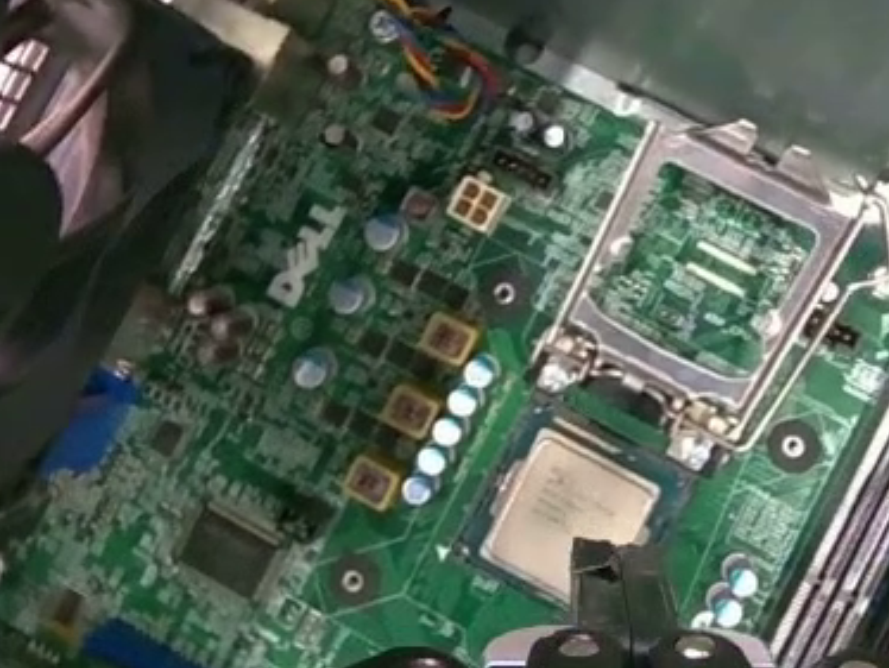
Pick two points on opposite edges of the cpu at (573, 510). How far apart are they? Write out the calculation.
Real size ~ 3.6 cm
Opposite edges: (532, 585), (609, 446)
Size in pixels = sqrt((609 - 532)**2 + (585 - 446)**2) = 159 px
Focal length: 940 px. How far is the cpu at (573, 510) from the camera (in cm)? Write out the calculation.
Distance from the camera = focal length * real size / size in pixels = 940 * 3.6 / 159 = 21.3 cm
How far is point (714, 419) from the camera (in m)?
0.214
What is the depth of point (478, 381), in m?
0.213
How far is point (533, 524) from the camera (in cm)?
21.2
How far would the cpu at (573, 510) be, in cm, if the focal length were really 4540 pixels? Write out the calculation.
Distance from the camera = focal length * real size / size in pixels = 4540 * 3.6 / 159 = 102.8 cm
